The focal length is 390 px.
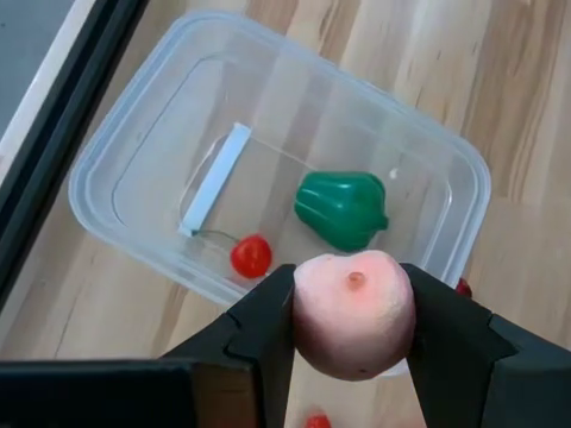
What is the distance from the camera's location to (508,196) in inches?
10.66

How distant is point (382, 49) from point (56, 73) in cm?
22.4

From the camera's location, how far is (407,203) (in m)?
0.264

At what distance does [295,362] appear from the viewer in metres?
0.241

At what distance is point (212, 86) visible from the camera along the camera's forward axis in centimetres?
26.6

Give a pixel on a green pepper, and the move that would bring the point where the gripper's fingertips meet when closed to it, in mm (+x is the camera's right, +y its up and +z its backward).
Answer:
(342, 207), offset (13, 24, -112)

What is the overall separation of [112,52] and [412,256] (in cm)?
24.1

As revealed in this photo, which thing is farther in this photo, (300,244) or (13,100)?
(13,100)

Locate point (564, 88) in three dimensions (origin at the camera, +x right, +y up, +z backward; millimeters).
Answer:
(225, 101, -291)

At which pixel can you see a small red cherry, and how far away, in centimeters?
(250, 255), 23.3 centimeters

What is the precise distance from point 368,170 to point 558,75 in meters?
0.184

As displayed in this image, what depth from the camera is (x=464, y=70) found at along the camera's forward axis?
0.287m

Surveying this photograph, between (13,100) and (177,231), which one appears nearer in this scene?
(177,231)

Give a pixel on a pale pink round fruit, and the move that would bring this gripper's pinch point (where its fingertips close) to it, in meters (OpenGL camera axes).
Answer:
[353, 312], offset (-0.004, -0.001, 0.025)

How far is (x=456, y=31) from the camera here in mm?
293

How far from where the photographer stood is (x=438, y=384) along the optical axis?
0.247ft

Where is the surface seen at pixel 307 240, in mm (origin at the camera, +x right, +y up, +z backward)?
(15, -18, -253)

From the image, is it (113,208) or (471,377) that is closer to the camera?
(471,377)

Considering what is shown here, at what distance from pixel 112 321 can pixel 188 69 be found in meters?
0.153

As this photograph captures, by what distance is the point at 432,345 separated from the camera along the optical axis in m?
0.077
